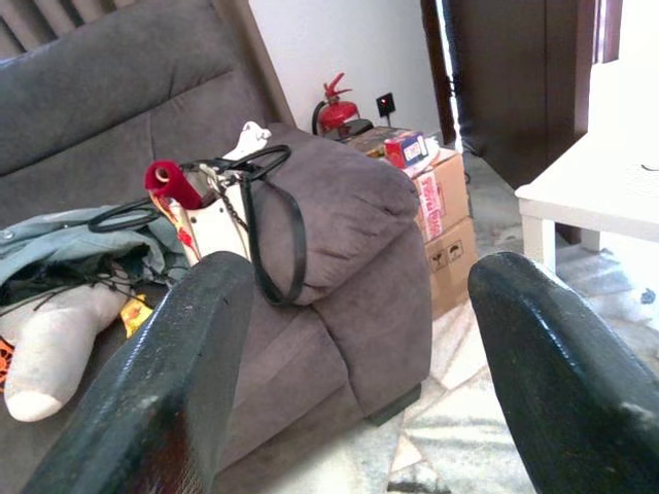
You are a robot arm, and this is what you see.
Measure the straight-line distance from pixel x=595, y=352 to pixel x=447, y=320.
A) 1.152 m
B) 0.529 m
A)
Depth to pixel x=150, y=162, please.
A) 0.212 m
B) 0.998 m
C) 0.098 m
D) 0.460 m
B)
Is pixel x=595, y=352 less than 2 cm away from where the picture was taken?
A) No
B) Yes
A)
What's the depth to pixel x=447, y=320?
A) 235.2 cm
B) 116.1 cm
B)
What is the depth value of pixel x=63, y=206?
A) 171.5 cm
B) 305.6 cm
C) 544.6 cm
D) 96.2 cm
D)
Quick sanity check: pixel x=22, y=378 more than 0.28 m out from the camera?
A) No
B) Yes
B)
